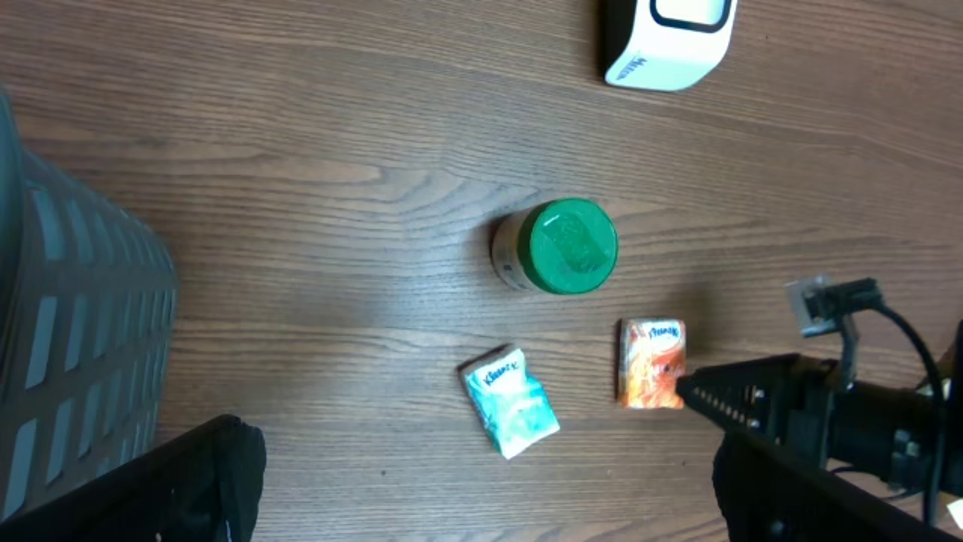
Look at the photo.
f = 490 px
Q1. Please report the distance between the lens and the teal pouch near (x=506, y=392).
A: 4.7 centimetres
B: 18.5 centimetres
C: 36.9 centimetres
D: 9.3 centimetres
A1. C

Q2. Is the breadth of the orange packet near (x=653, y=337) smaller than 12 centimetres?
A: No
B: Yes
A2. B

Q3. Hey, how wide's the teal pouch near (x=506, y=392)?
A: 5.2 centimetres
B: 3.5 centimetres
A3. A

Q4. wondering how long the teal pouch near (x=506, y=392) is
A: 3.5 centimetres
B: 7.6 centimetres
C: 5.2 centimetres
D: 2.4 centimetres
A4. B

